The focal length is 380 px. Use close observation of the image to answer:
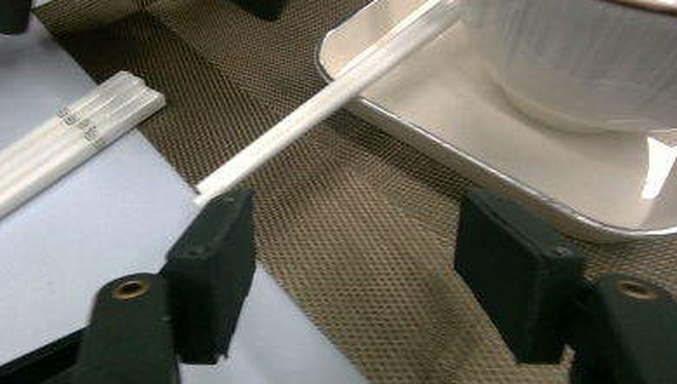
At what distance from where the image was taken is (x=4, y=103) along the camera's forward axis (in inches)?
6.92

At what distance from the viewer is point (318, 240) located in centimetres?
13.2

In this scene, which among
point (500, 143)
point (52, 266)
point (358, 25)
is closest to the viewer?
point (52, 266)

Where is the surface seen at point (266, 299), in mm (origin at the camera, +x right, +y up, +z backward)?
(-23, -35, -121)

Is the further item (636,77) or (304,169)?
(304,169)

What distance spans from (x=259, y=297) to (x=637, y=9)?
0.414 ft

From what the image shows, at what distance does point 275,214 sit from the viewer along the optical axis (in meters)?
0.138

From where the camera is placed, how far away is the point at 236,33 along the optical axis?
20.1 cm

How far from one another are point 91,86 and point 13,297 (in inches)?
4.20

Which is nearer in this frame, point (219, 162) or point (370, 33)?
point (219, 162)

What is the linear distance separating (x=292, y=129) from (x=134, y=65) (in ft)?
0.383

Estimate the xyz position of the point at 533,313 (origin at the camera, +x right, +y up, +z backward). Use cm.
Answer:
(3.5, -2.2, -6.8)

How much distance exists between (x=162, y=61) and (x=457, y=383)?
19.1cm

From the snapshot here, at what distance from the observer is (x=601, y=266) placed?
125 millimetres

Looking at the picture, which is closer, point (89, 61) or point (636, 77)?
point (636, 77)

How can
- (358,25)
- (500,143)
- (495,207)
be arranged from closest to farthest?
(495,207) → (500,143) → (358,25)

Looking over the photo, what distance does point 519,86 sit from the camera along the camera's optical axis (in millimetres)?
128

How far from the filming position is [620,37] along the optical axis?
0.311 ft

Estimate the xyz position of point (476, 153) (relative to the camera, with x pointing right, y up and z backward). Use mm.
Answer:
(54, 15, -149)

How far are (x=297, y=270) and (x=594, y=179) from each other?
113 millimetres

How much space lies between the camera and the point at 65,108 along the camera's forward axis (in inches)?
6.36

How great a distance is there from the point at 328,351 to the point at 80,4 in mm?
254

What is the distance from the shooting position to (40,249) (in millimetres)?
132
